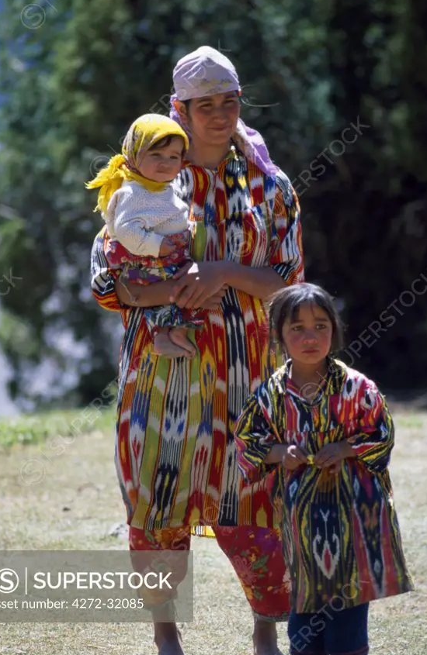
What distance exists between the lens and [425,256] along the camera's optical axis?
2402 cm

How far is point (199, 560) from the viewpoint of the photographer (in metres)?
10.9

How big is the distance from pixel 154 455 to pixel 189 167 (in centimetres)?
101

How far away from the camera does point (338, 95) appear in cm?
2428

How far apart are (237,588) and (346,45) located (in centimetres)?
1463

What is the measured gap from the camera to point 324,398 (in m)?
6.74

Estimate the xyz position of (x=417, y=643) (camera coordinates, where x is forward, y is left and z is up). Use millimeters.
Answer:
(8357, -741, -1152)

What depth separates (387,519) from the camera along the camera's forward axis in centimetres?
667

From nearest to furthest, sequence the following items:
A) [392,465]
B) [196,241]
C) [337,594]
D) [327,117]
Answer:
[337,594] < [196,241] < [392,465] < [327,117]

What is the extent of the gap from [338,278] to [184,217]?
17.9m

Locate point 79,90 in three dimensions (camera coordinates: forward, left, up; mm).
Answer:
(26603, 1547, 2744)

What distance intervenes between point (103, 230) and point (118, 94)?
1772cm

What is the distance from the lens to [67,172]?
2758 cm

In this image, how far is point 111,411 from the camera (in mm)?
20879

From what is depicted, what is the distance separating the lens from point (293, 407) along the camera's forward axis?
6.77 metres

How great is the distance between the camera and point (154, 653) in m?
8.24

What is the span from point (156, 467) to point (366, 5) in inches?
661

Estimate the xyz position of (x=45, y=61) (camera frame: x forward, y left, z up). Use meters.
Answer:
(34.32, 2.50, 3.97)

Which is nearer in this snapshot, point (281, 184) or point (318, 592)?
point (318, 592)

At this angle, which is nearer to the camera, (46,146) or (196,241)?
(196,241)

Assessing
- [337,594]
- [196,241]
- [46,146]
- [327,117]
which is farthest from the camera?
[46,146]

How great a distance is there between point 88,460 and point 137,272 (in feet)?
28.0

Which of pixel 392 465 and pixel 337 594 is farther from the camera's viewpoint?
pixel 392 465
